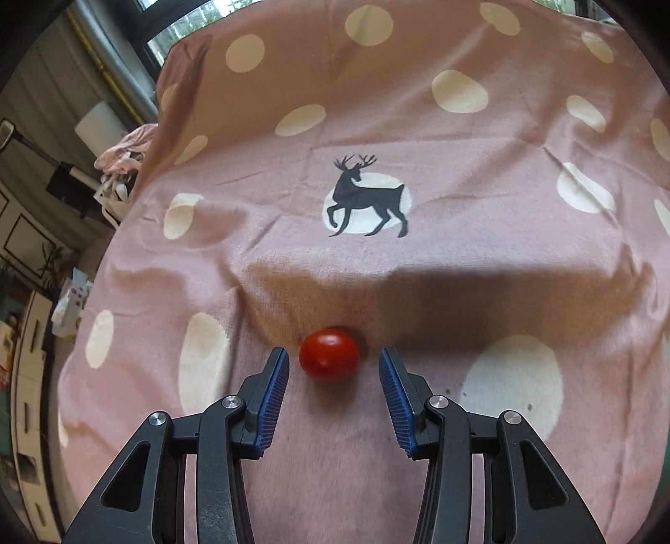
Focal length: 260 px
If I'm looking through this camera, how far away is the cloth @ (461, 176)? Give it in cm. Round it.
~17 centimetres
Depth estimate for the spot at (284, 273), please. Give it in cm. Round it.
~13 centimetres
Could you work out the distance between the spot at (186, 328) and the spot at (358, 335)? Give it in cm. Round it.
~12 centimetres
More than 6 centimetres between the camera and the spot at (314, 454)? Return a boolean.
true
